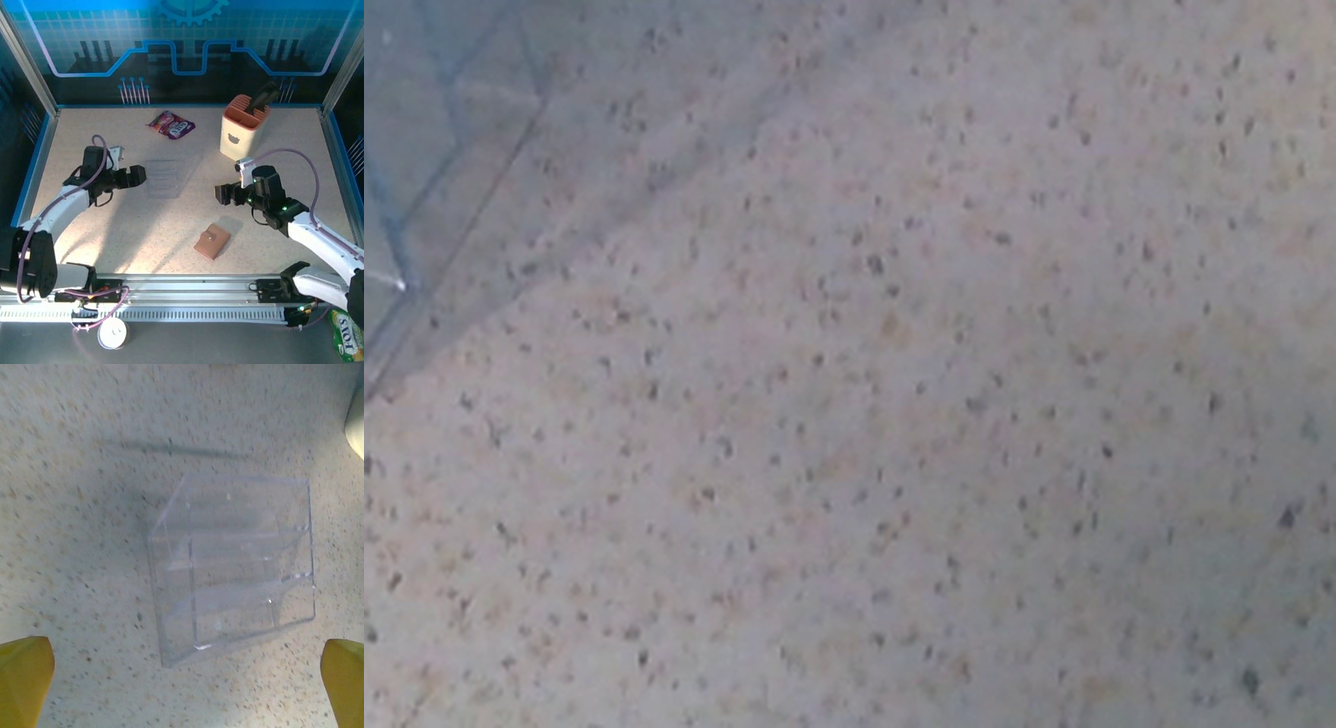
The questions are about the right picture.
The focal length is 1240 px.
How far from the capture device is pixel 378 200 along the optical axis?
306mm

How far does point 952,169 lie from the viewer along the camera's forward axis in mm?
282

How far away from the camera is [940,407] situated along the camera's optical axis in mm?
259

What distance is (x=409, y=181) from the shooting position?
30.8cm

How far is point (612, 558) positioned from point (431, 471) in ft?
0.162

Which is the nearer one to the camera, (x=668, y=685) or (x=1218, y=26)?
(x=668, y=685)

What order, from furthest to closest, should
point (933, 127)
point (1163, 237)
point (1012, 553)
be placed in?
point (933, 127) → point (1163, 237) → point (1012, 553)

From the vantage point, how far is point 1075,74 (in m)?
0.286

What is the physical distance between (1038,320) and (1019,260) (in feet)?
0.049

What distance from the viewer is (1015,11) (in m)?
0.296

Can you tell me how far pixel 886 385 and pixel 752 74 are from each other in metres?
0.092

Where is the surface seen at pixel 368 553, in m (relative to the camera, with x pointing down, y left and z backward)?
(0.041, 0.105, -0.268)

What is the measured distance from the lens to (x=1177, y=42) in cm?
28.4

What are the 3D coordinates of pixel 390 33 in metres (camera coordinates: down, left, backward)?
(-0.092, 0.128, -0.331)

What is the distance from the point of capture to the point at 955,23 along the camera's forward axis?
297 millimetres

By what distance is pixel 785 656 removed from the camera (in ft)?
0.803

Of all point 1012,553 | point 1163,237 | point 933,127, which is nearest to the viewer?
point 1012,553

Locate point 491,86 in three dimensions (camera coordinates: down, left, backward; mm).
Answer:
(-73, 95, -316)

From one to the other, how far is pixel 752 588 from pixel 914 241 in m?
0.083

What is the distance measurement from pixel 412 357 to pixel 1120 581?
0.166 metres

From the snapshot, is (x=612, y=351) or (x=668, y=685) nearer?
(x=668, y=685)

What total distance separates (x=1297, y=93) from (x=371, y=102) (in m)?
0.233
